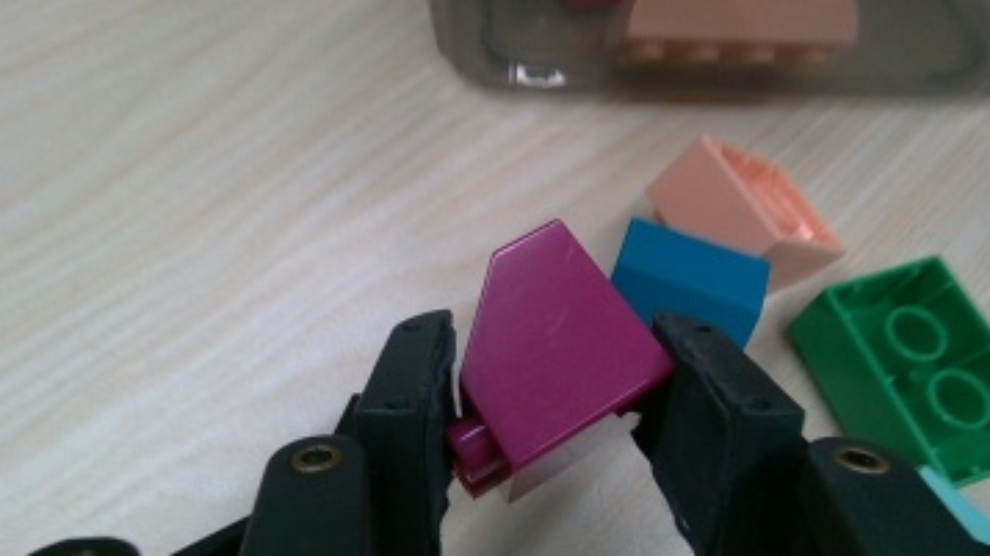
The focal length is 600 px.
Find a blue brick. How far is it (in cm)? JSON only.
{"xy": [689, 278], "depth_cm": 12.7}
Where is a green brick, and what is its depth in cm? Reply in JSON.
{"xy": [927, 369], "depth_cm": 13.6}
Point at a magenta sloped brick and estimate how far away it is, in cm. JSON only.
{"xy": [551, 349], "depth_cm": 9.4}
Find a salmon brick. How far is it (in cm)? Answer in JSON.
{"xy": [748, 208], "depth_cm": 13.2}
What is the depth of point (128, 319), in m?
0.153
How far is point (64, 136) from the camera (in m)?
0.177
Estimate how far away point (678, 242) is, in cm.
13.1
